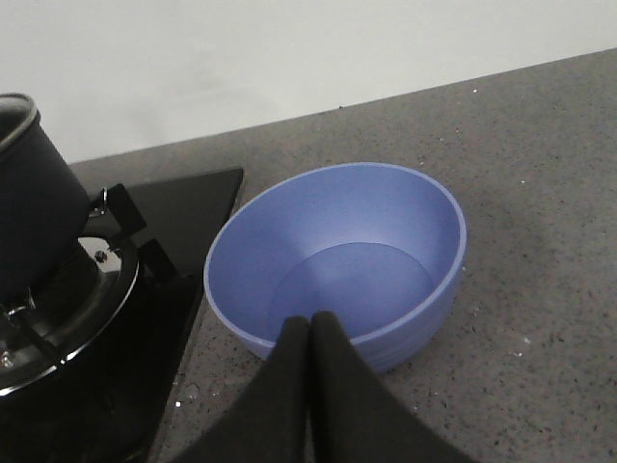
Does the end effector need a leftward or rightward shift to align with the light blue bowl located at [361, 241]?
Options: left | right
right
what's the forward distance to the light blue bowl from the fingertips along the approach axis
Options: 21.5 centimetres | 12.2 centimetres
21.5 centimetres
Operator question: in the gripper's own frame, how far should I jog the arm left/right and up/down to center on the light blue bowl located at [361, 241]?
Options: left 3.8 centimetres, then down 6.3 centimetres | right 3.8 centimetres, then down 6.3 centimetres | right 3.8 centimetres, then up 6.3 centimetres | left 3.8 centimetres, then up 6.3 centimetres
right 3.8 centimetres, then down 6.3 centimetres
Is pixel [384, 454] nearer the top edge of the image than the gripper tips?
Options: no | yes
no
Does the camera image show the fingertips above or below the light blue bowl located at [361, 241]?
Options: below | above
below
